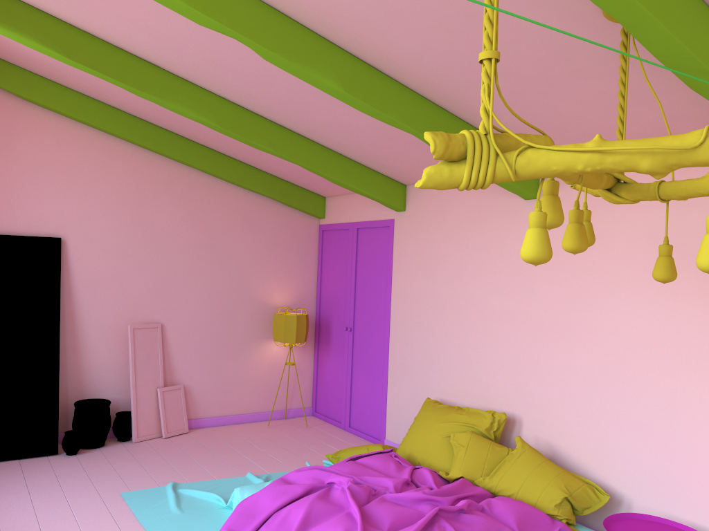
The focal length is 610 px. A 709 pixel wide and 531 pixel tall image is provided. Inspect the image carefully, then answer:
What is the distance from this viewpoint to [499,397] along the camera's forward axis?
547 cm

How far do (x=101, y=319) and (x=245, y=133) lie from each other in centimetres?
277

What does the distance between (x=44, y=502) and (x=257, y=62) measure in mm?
3902

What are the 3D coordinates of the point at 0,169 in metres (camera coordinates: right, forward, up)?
(-3.59, 6.22, 1.04)

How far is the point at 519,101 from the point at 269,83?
78.9 inches

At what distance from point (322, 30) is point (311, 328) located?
16.1 ft

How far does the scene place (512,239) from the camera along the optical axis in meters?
5.40

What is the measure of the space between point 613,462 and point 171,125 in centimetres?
545

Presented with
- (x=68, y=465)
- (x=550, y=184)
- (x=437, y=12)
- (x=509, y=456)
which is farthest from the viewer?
(x=68, y=465)

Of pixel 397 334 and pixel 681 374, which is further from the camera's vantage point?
pixel 397 334

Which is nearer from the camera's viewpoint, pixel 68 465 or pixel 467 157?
pixel 467 157

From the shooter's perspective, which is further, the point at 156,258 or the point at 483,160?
the point at 156,258

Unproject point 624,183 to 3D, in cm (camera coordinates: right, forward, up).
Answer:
(128, 291, 42)

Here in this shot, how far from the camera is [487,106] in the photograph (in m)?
2.02

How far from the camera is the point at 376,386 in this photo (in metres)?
7.08

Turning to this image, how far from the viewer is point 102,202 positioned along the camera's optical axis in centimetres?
676

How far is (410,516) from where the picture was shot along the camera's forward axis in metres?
4.05

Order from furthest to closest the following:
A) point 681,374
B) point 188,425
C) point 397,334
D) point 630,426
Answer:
point 188,425, point 397,334, point 630,426, point 681,374

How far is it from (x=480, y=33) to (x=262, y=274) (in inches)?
194

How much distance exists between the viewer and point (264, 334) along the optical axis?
787cm

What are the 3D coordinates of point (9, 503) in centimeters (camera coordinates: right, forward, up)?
(-277, 492, -186)

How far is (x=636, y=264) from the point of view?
4.41 metres

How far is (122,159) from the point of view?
6.86 meters
